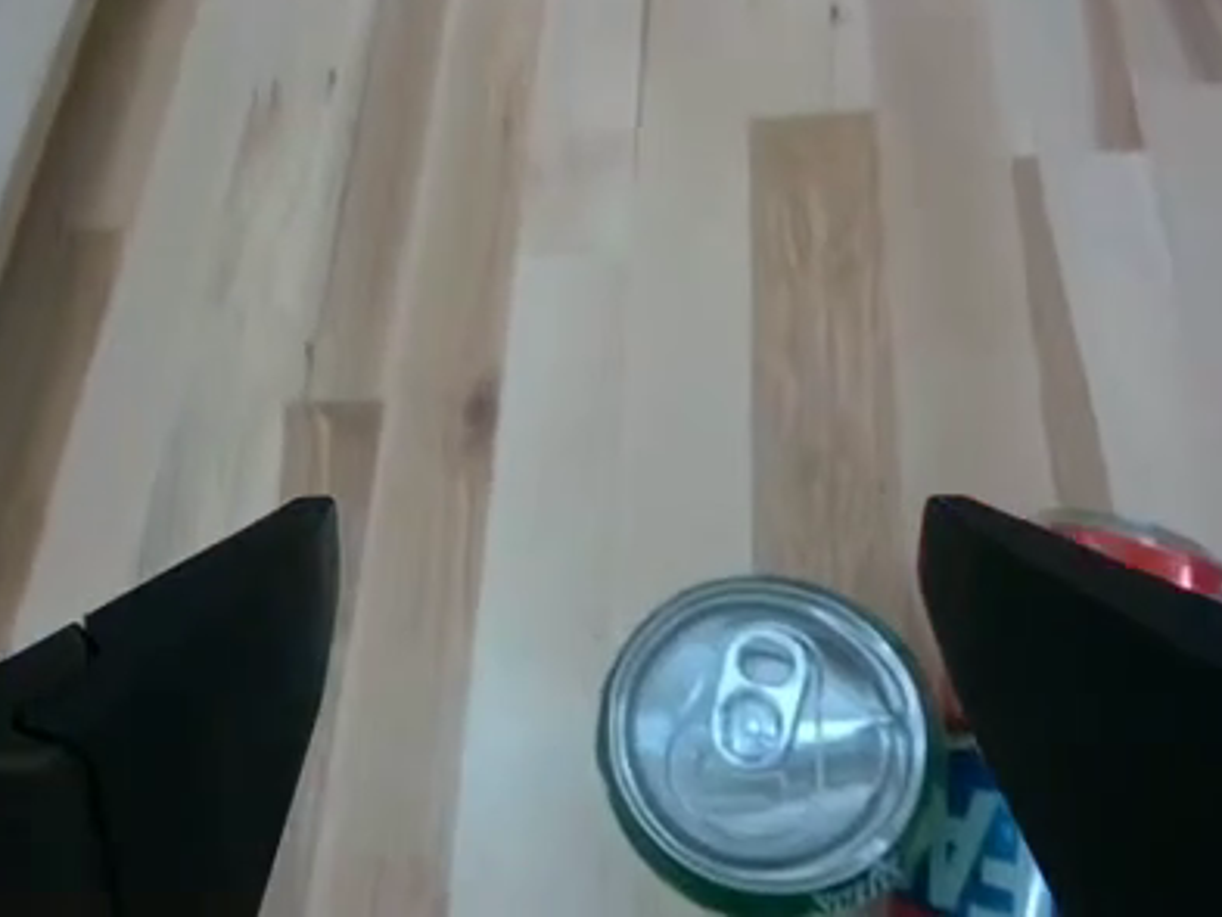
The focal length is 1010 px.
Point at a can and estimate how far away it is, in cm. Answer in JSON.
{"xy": [766, 716], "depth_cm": 17.2}
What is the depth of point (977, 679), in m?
0.095
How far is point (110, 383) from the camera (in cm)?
38.4
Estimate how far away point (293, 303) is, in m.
0.383
